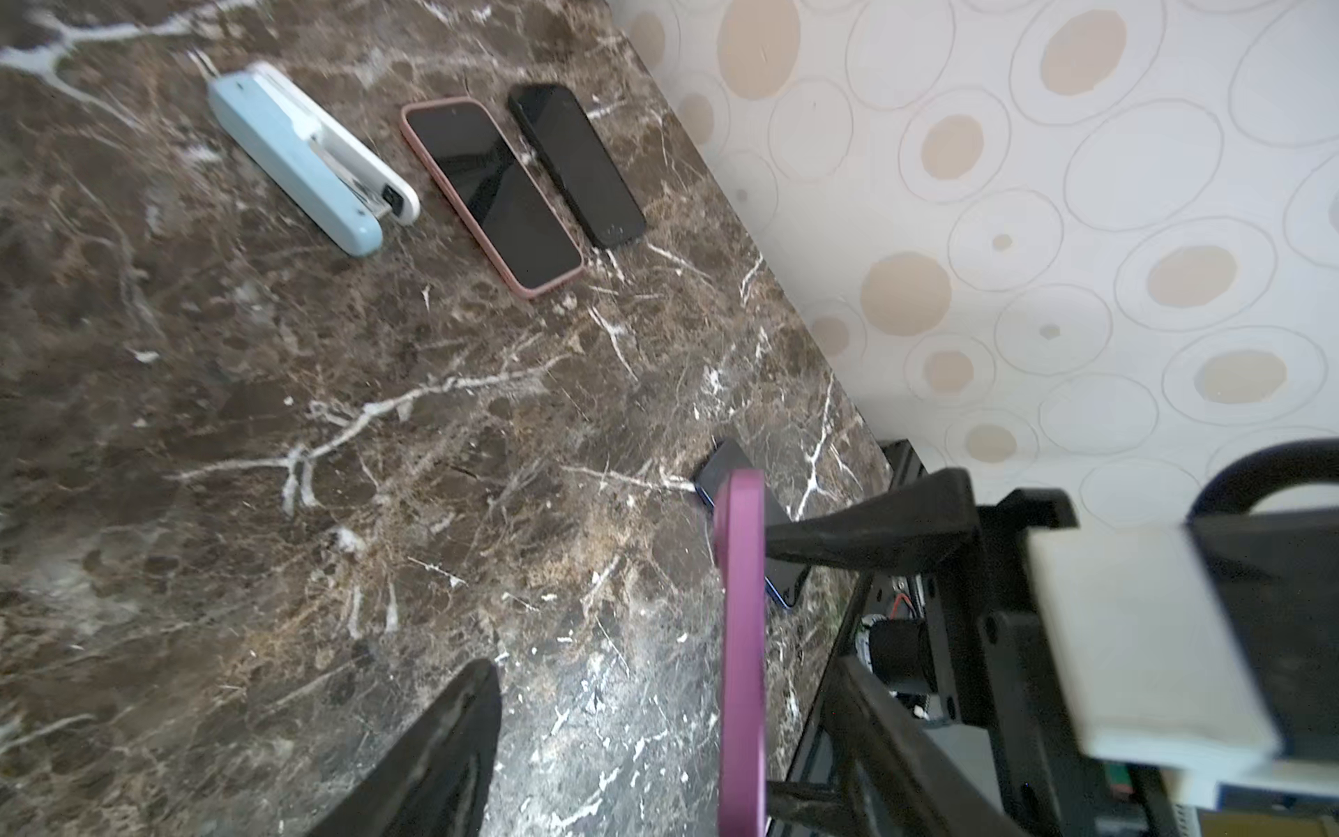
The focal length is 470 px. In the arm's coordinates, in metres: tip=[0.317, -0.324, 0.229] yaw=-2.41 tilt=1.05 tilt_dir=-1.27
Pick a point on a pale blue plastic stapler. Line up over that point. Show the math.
Pale blue plastic stapler: pixel (323, 167)
Spot straight below the gripper: (422, 670)
Error right in the picture ≈ -0.107 m
Error up in the picture ≈ 0.244 m
Picture right, in the arm's axes = (cos(yaw), sin(yaw)) = (cos(-2.41), sin(-2.41)) = (-0.744, -0.668)
Picture up, in the arm's axes = (-sin(yaw), cos(yaw)) = (0.668, -0.744)
Move = error right * picture right + error up * picture up = -0.107 * (-0.744, -0.668) + 0.244 * (0.668, -0.744) = (0.243, -0.110) m
New position = tip + move = (0.317, -0.324) + (0.243, -0.110) = (0.560, -0.434) m
Length of the move = sqrt(0.243^2 + (-0.110)^2) = 0.267 m
Lined up before moving (within 0.02 m)? 0.267 >= 0.02, so no
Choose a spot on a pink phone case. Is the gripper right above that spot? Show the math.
Pink phone case: pixel (523, 291)
Spot straight below the gripper: (422, 670)
Error right in the picture ≈ 0.023 m
Error up in the picture ≈ 0.239 m
Picture right, in the arm's axes = (cos(yaw), sin(yaw)) = (cos(-2.41), sin(-2.41)) = (-0.744, -0.668)
Picture up, in the arm's axes = (-sin(yaw), cos(yaw)) = (0.668, -0.744)
Move = error right * picture right + error up * picture up = 0.023 * (-0.744, -0.668) + 0.239 * (0.668, -0.744) = (0.143, -0.193) m
New position = tip + move = (0.317, -0.324) + (0.143, -0.193) = (0.460, -0.517) m
Length of the move = sqrt(0.143^2 + (-0.193)^2) = 0.240 m
Lined up (within 0.02 m)? 0.240 >= 0.02, so no
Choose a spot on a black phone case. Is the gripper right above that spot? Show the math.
Black phone case: pixel (634, 231)
Spot straight below the gripper: (422, 670)
Error right in the picture ≈ 0.117 m
Error up in the picture ≈ 0.348 m
Picture right, in the arm's axes = (cos(yaw), sin(yaw)) = (cos(-2.41), sin(-2.41)) = (-0.744, -0.668)
Picture up, in the arm's axes = (-sin(yaw), cos(yaw)) = (0.668, -0.744)
Move = error right * picture right + error up * picture up = 0.117 * (-0.744, -0.668) + 0.348 * (0.668, -0.744) = (0.145, -0.337) m
New position = tip + move = (0.317, -0.324) + (0.145, -0.337) = (0.462, -0.661) m
Length of the move = sqrt(0.145^2 + (-0.337)^2) = 0.367 m
Lined up (within 0.02 m)? 0.367 >= 0.02, so no
